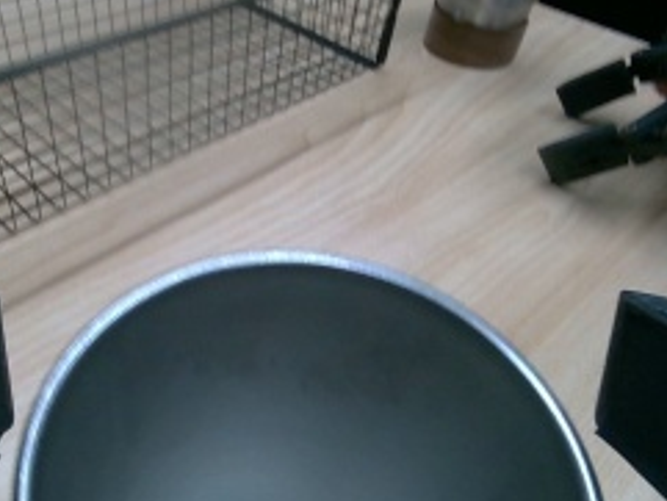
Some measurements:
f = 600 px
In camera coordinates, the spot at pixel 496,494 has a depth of 4.8 inches.
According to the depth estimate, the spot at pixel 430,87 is 16.9 inches from the camera.
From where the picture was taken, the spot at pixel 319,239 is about 11.6 inches away.
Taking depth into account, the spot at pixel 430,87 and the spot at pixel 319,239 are 7.3 inches apart.
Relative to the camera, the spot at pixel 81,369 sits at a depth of 3.8 inches.
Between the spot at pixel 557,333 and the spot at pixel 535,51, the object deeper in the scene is the spot at pixel 535,51.
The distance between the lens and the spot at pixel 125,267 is 10.2 inches.
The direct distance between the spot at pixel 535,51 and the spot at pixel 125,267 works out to 14.9 inches.
